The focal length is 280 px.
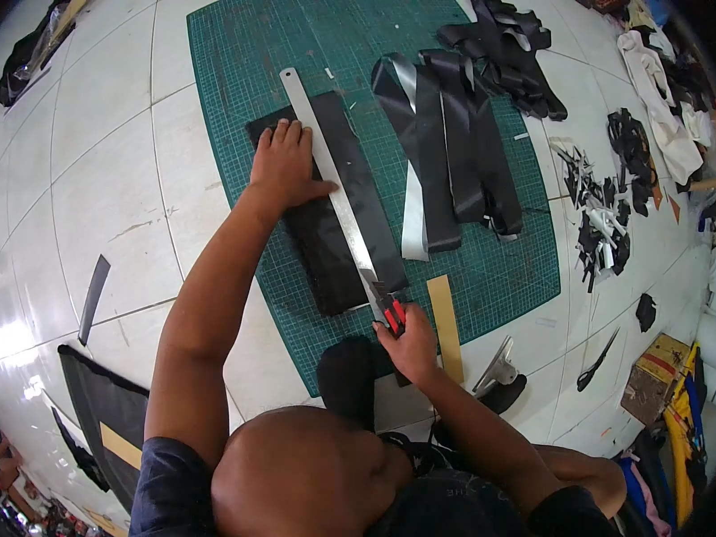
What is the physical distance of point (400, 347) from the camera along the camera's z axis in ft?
1.370

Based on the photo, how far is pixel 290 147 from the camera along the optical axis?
0.339 meters

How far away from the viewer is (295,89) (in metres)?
0.390

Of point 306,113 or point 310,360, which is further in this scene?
point 310,360

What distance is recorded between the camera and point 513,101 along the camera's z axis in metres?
0.429

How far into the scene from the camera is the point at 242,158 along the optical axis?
407 mm

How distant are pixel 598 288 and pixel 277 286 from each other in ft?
2.619

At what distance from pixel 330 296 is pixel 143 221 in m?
0.391

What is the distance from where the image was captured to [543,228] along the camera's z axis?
1.590ft

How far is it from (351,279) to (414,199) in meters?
0.169

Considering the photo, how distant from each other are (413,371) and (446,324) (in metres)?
0.127

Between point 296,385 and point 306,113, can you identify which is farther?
point 296,385

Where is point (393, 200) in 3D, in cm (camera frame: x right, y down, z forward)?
(5.9, -11.2, 44.3)

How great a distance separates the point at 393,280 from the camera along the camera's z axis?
459 millimetres

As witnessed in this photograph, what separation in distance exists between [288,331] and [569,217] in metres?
0.661

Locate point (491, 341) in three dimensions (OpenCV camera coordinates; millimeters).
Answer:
(278, 148, 509)

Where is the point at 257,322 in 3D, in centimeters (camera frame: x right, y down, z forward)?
(-17.2, 9.2, 44.5)

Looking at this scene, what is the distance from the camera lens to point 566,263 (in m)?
0.507

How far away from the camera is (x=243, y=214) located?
28.4 centimetres

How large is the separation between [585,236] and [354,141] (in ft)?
1.932
